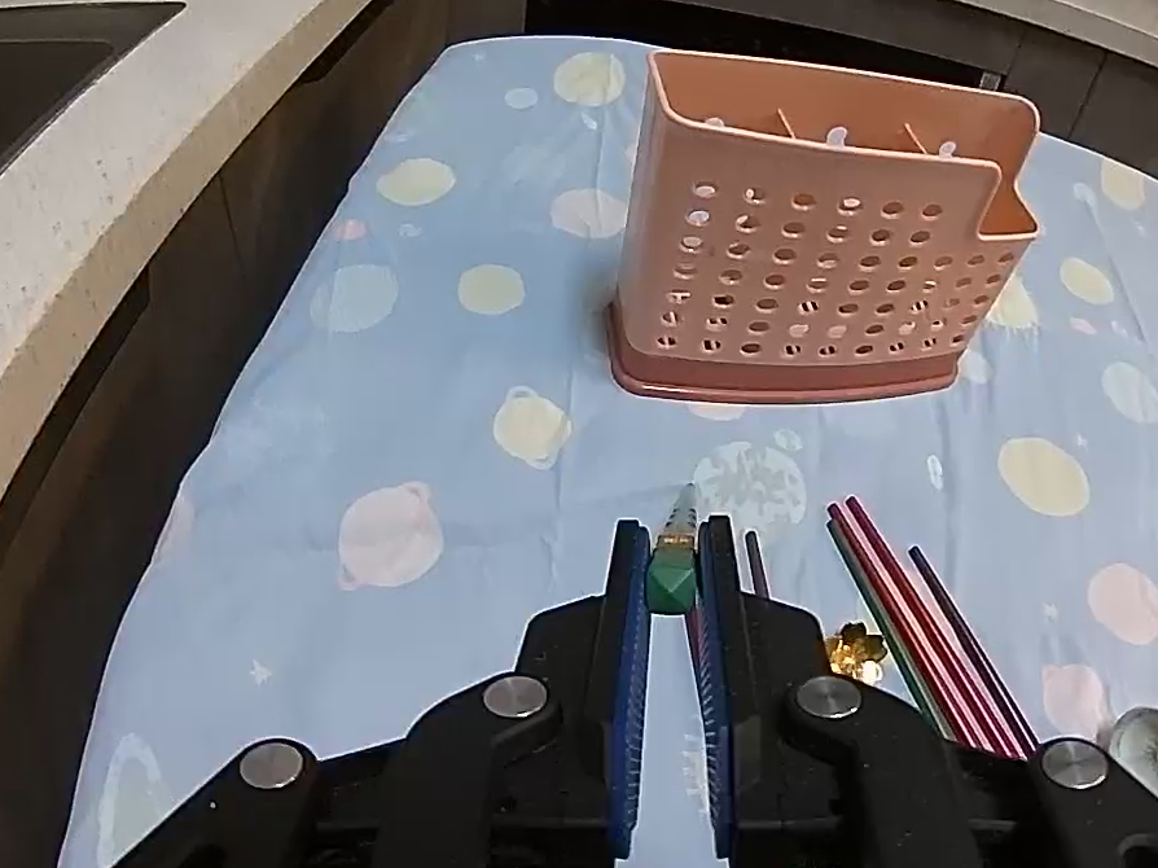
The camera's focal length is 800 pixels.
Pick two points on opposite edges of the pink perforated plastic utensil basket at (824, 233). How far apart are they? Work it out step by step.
Actual span: about 15.8 cm
Edge pixels: (804, 402), (853, 71)
Span in the image = sqrt((853 - 804)^2 + (402 - 71)^2) = 335 px
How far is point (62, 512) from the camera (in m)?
0.292
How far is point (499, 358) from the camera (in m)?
0.368
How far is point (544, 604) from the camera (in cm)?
28.9
